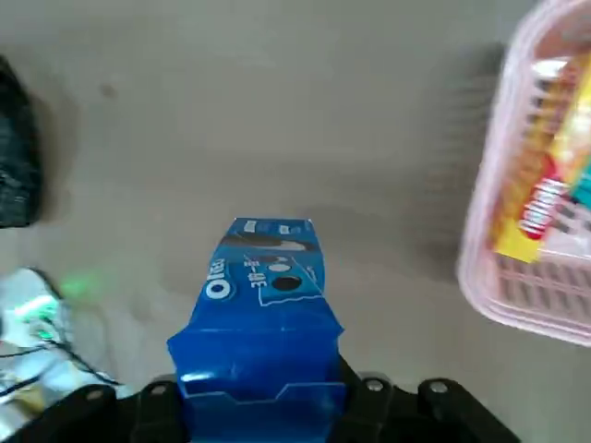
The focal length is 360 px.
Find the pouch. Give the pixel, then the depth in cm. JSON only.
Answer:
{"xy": [263, 305], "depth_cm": 13.0}

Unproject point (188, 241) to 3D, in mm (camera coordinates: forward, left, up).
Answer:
(673, 203, -34)

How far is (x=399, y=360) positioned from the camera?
555 mm

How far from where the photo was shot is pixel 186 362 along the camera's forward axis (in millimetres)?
113

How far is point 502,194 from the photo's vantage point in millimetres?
392

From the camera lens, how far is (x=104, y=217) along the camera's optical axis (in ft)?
2.476

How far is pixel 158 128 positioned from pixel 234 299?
1.885ft

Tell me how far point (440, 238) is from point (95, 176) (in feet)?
2.193

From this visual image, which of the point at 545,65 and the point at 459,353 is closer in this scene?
the point at 545,65

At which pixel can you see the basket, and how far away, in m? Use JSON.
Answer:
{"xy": [499, 278], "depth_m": 0.378}

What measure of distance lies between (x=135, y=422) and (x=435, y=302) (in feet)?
1.578

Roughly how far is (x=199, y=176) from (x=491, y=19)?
18.47 inches

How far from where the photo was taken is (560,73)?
37.7 centimetres

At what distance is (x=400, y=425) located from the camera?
91 mm

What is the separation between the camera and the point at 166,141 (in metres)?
0.627

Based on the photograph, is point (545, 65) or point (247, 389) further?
point (545, 65)

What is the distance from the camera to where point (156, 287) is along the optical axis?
748mm

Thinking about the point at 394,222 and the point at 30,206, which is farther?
the point at 30,206

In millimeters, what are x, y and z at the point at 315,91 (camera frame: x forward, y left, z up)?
(493, -26, 182)
